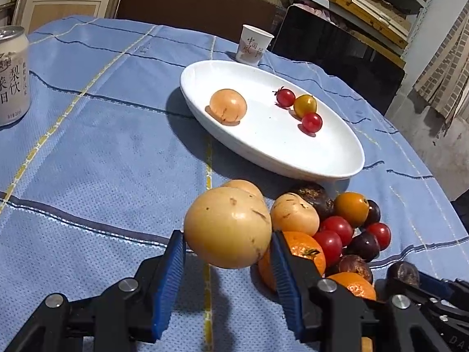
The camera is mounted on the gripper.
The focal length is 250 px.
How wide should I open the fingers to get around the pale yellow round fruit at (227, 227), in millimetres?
39 millimetres
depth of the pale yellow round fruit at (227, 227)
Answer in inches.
4.0 inches
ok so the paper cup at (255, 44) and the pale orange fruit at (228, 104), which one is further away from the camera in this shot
The paper cup
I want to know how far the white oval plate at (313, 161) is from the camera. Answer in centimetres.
29.2 centimetres
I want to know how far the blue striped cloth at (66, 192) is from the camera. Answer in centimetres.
16.0 centimetres
